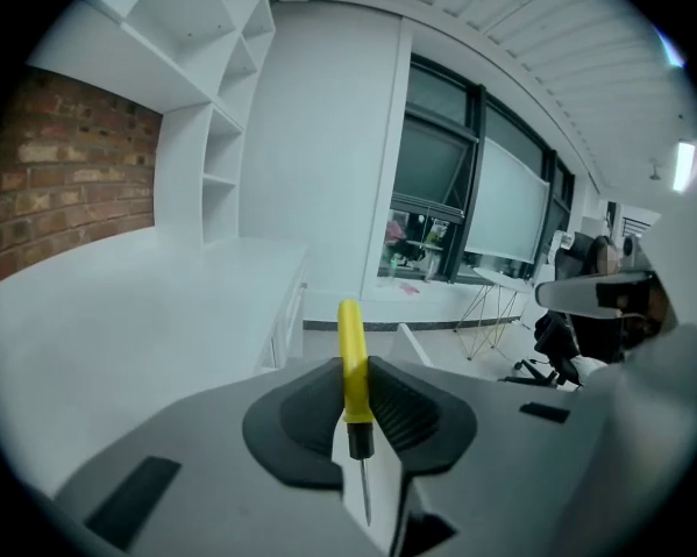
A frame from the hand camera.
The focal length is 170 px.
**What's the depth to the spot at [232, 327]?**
207 millimeters

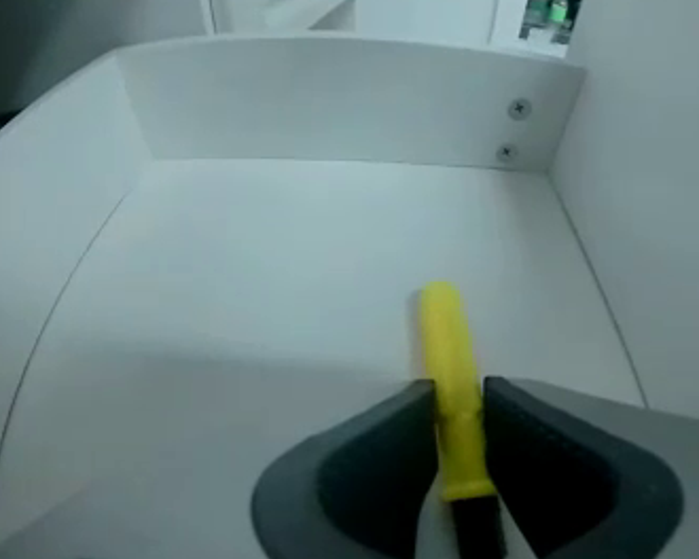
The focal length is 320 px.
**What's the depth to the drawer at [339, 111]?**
166 millimeters

